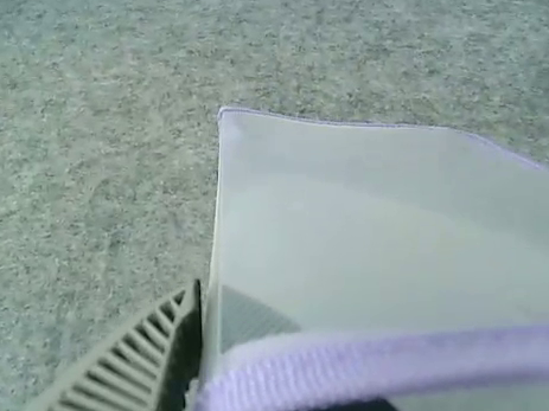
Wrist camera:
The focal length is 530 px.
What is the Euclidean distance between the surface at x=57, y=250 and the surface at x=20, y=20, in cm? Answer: Roughly 18.8 centimetres.
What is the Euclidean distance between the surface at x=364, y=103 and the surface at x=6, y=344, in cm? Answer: Roughly 22.0 centimetres.
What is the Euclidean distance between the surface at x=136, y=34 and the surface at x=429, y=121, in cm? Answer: Roughly 19.0 centimetres.
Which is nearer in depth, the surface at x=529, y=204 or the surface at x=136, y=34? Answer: The surface at x=529, y=204, I think.
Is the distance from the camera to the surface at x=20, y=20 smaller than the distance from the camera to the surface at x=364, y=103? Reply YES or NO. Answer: NO
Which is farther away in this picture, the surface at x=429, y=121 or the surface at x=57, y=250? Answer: The surface at x=429, y=121, I'd say.
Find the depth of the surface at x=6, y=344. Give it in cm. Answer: Depth: 23.1 centimetres.
